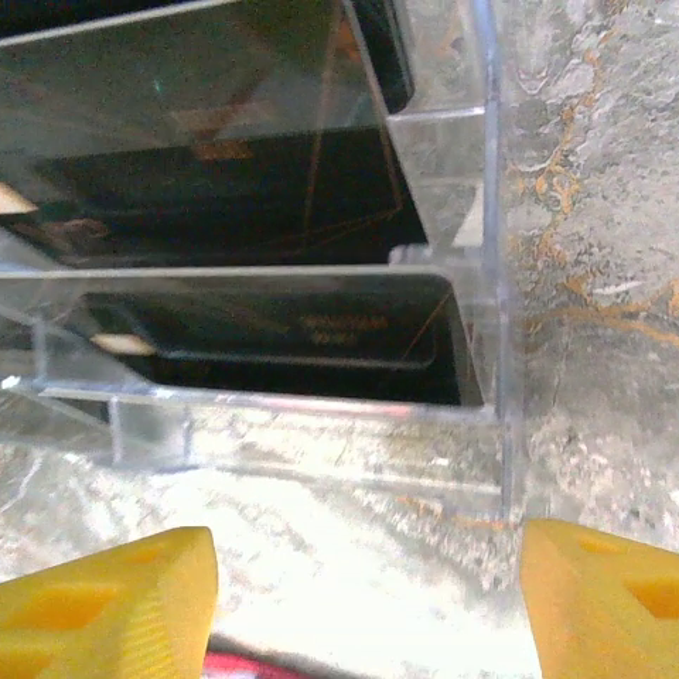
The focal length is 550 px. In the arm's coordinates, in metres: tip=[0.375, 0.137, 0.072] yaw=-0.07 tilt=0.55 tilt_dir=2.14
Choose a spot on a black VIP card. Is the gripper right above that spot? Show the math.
Black VIP card: pixel (201, 135)
Spot straight below the gripper: (440, 470)
Gap right in the picture ≈ -0.012 m
Gap up in the picture ≈ 0.063 m
Picture right, in the arm's axes = (cos(yaw), sin(yaw)) = (cos(-0.07), sin(-0.07)) = (0.998, -0.070)
Picture up, in the arm's axes = (-sin(yaw), cos(yaw)) = (0.070, 0.998)
Move = gap right × picture right + gap up × picture up = -0.012 × (0.998, -0.070) + 0.063 × (0.070, 0.998) = (-0.008, 0.064) m
New position = tip + move = (0.375, 0.137) + (-0.008, 0.064) = (0.367, 0.201) m
Length of the move = √((-0.008)² + 0.064²) = 0.064 m
Lined up (within 0.02 m)? 0.064 ≥ 0.02, so no
